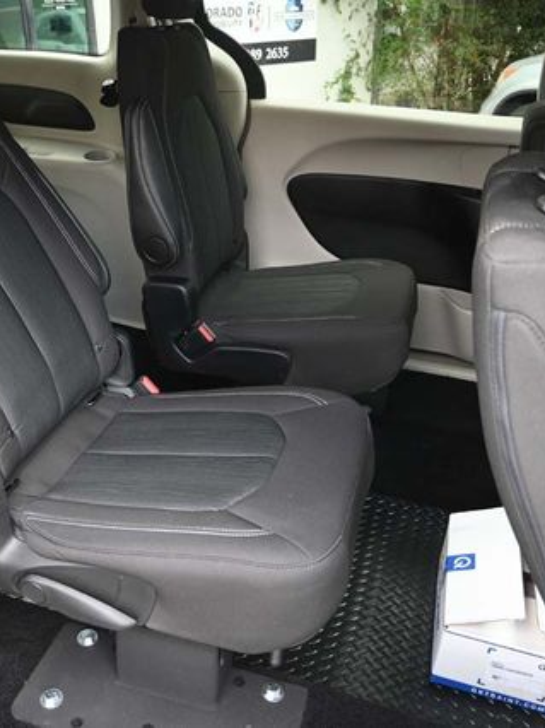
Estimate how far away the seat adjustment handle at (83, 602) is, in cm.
107.3
